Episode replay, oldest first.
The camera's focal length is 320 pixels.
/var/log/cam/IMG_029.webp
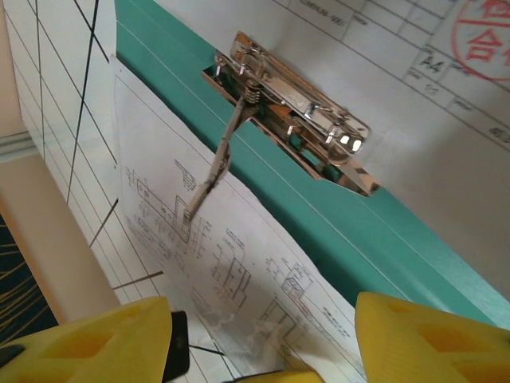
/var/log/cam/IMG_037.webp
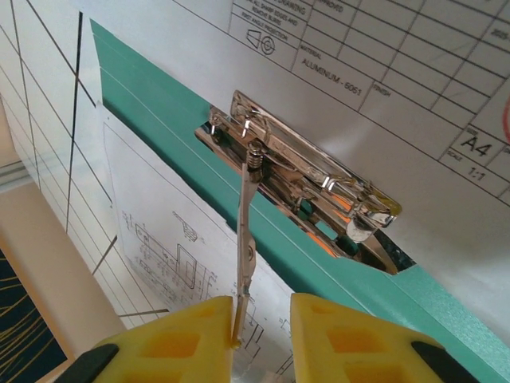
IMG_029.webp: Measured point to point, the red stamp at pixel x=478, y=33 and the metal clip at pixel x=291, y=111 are 70 millimeters apart.
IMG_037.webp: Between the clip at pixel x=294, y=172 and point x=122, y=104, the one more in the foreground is the clip at pixel x=294, y=172.
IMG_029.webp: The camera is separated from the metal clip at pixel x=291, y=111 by 136 millimeters.
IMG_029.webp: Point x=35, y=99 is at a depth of 488 millimeters.
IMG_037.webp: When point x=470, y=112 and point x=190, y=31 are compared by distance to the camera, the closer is point x=470, y=112.
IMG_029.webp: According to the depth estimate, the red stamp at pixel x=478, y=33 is 81 millimeters from the camera.
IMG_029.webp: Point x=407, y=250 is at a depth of 121 millimeters.
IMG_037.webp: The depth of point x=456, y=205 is 86 millimeters.
